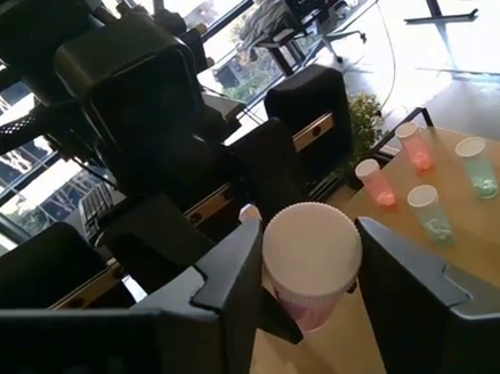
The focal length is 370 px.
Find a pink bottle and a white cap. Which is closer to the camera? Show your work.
Pink bottle: pixel (412, 140), depth ~ 41.9 cm
White cap: pixel (311, 242), depth ~ 9.7 cm
Compare the depths: 9.7 < 41.9
Closer: white cap
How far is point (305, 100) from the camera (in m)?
0.204
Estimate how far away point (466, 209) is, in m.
0.374
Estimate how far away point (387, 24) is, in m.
3.491
